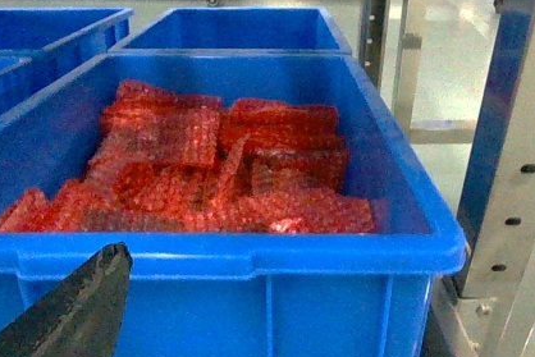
[request] From the jaws, how far left or right is the blue bin located at (257, 335)?
[reply] Left by 28 mm
[request] Determine the axial distance between the fingertips and the blue bin located at (257, 335).
[reply] 125 mm
